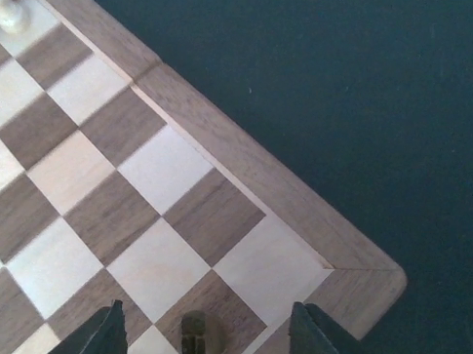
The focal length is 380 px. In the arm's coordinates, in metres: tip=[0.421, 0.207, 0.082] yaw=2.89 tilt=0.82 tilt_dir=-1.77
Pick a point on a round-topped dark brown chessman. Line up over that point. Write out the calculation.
Round-topped dark brown chessman: at (204, 338)
Going straight down, the gripper lands at: (210, 327)
Gap right in the image ≈ -0.001 m
Gap up in the image ≈ -0.003 m
Image right, in the arm's axes = (cos(yaw), sin(yaw)) = (cos(2.89), sin(2.89)) = (-0.969, 0.249)
Image up, in the arm's axes = (-sin(yaw), cos(yaw)) = (-0.249, -0.969)
Move = gap right · image right + gap up · image up = -0.001 · (-0.969, 0.249) + (-0.003) · (-0.249, -0.969) = (0.002, 0.003) m
Goal = tip + move = (0.421, 0.207) + (0.002, 0.003) = (0.423, 0.210) m
Distance to move = √(0.002² + 0.003²) = 0.004 m
Lined up before moving (within 0.02 m)? 0.004 < 0.02, so yes
